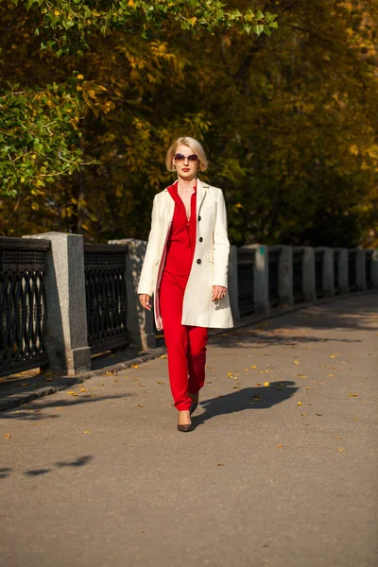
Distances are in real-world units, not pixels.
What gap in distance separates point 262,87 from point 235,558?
76.6 feet

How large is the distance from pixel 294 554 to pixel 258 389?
5.61 m

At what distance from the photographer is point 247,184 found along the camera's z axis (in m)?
30.1

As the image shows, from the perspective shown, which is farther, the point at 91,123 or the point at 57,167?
the point at 91,123

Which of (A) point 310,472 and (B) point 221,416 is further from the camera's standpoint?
(B) point 221,416

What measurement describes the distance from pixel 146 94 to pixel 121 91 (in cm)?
217

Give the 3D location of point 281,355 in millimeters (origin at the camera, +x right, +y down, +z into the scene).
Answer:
(1140, 895, 13586)

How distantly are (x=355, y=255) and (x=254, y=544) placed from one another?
104 ft

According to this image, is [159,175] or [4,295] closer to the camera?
[4,295]

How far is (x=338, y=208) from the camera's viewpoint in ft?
114

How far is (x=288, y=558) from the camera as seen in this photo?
14.9 feet

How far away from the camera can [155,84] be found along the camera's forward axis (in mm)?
20094

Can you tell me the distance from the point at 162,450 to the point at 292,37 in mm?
22115

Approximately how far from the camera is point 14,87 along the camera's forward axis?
1280 cm

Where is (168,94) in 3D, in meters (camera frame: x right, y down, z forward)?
(-0.39, -3.61, 20.94)

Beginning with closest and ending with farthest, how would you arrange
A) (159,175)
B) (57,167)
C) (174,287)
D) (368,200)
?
(174,287)
(57,167)
(159,175)
(368,200)

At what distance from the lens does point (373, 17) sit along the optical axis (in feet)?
80.1

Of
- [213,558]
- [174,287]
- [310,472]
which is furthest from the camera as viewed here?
[174,287]

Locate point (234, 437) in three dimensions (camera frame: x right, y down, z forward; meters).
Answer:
(0.32, 1.06, 7.57)

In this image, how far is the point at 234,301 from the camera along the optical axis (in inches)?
787

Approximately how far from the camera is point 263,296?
22.3m

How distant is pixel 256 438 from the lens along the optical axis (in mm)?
7484

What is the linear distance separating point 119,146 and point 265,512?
1509cm
